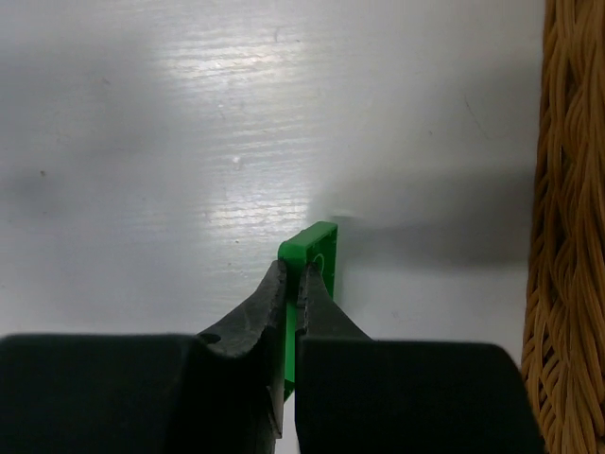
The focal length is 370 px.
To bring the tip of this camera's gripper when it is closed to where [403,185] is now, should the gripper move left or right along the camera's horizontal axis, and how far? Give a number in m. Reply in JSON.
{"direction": "right", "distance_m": 0.045}

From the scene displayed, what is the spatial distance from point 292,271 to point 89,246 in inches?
5.05

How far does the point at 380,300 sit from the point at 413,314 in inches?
0.69

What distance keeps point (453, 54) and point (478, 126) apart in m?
0.029

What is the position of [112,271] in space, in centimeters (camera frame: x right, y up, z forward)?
(-10.7, -2.6, 20.1)

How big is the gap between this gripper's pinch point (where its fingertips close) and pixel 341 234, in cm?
3.3

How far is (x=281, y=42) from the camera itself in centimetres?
14.7

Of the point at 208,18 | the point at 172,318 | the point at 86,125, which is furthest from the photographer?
the point at 172,318

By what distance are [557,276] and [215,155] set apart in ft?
0.493

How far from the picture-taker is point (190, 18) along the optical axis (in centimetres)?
15.0

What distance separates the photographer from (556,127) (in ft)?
0.443

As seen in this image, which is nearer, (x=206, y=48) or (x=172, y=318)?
(x=206, y=48)

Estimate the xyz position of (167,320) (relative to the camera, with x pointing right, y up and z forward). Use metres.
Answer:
(-0.079, -0.053, 0.206)

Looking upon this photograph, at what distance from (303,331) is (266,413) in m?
0.018

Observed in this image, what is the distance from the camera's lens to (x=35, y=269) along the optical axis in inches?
8.28

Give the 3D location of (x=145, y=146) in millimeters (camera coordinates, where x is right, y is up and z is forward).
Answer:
(-77, 37, 173)

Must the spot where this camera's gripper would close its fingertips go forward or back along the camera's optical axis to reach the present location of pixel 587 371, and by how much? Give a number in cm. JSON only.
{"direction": "back", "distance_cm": 2.7}

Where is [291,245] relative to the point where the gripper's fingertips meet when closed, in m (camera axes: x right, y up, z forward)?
(-0.002, 0.011, -0.008)

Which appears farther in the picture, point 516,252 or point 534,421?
point 516,252

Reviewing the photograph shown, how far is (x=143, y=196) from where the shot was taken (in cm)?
18.2

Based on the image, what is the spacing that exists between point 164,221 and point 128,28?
87 mm

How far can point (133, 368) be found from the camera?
32mm

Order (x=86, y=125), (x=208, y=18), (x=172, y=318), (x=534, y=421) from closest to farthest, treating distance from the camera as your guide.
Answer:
(x=534, y=421) < (x=208, y=18) < (x=86, y=125) < (x=172, y=318)

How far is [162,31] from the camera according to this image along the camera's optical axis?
0.504ft

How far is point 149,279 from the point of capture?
19.9cm

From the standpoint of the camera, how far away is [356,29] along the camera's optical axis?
0.464 feet
